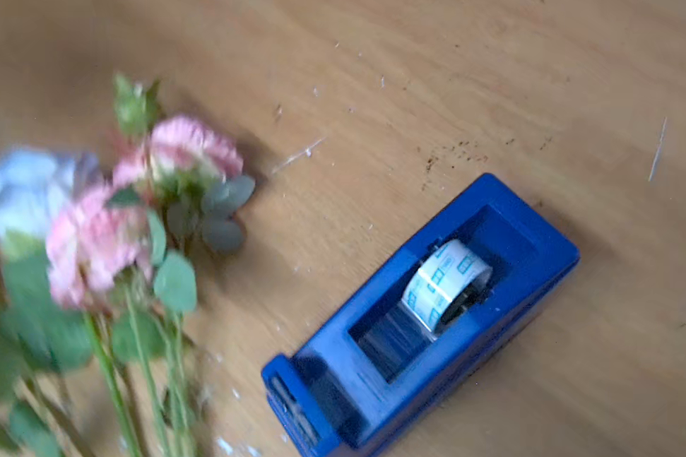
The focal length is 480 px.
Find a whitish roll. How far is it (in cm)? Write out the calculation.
Position in the image: (444, 275)
Endpoints: (413, 319), (477, 255)
Apparent size = √((477 - 413)² + (319 - 255)²) = 91 px
Physical size ≈ 3.7 cm
Distance = focal length × physical size / apparent size = 480 × 3.7 / 91 = 19.5 cm
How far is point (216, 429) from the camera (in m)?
0.26
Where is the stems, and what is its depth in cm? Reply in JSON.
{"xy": [129, 424], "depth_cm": 26.8}
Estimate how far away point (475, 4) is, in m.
0.38
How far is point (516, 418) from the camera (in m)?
0.24
